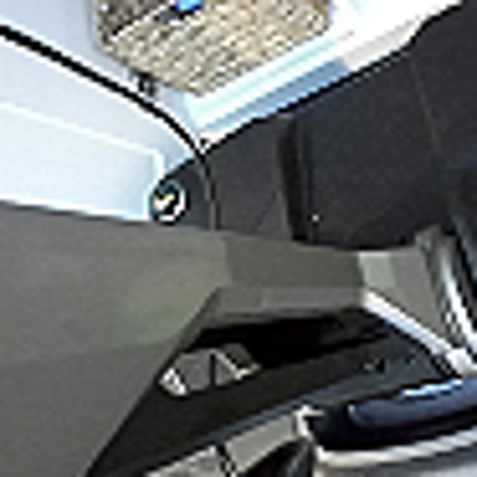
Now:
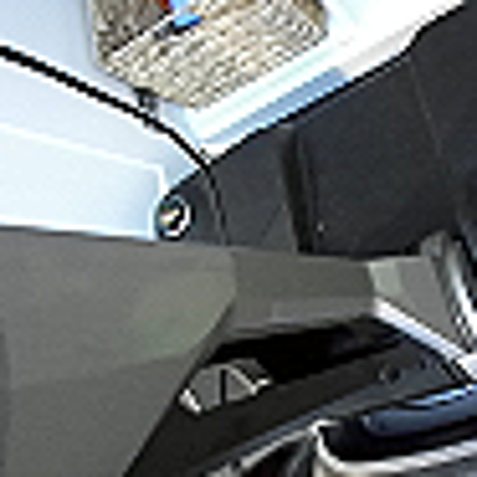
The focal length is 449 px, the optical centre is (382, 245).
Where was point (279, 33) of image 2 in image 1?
[281, 22]
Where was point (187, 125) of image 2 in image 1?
[185, 110]
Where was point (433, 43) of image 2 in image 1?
[434, 39]
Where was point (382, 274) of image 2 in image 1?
[372, 265]
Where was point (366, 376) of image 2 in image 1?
[352, 367]
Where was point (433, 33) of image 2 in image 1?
[434, 28]
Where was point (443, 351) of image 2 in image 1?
[431, 346]
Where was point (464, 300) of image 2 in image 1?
[453, 295]
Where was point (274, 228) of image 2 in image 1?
[269, 216]
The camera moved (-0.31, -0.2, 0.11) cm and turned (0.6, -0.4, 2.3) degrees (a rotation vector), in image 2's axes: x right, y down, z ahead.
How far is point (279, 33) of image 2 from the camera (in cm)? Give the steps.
Match in image 1: (281, 22)
Lens distortion: small
Without the rotation = (281, 22) rotated by (-0.6, 0.4, -2.3) degrees = (276, 32)
Parallax in x = 276 - 279 = -3 px, too small to triangulate
Depth by eye ~ 70.2 cm
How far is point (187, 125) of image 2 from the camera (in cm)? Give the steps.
Match in image 1: (185, 110)
Lens distortion: small
Without the rotation = (185, 110) rotated by (-0.6, 0.4, -2.3) degrees = (184, 123)
Parallax in x = 184 - 187 = -3 px, too small to triangulate
Depth by eye ~ 85.2 cm
